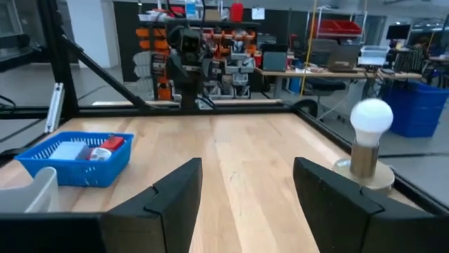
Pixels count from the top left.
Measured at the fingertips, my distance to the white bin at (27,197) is 331mm.
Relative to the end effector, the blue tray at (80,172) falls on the left.
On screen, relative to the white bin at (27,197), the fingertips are higher.
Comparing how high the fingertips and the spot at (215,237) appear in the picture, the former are higher.
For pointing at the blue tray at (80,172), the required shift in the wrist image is down.
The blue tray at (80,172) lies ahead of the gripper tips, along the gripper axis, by 214mm.
